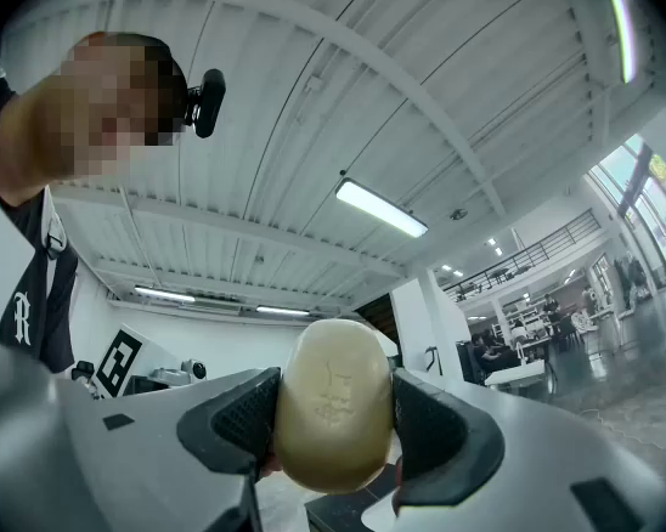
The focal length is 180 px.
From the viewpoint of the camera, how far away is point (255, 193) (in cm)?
168.0

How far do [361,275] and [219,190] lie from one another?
2641 millimetres

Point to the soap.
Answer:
(332, 405)

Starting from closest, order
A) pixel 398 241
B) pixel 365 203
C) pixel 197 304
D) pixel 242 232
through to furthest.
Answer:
pixel 365 203
pixel 242 232
pixel 398 241
pixel 197 304

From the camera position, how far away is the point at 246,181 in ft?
5.091

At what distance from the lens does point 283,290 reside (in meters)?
3.605

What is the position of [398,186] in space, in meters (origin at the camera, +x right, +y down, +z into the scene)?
(0.670, -0.833, 1.790)

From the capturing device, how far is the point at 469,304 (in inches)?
237.42

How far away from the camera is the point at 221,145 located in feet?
3.987

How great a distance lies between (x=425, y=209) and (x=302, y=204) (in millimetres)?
1478

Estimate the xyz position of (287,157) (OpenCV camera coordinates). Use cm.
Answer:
(-37.8, -91.8, 141.6)

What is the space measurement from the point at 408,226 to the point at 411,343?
2381mm

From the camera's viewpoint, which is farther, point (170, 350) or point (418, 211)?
point (170, 350)

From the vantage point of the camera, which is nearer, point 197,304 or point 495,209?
point 495,209

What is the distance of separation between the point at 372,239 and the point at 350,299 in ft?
7.192

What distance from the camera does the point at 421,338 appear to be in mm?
3269

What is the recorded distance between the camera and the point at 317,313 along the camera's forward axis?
193.15 inches

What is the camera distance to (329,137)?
4.318 ft
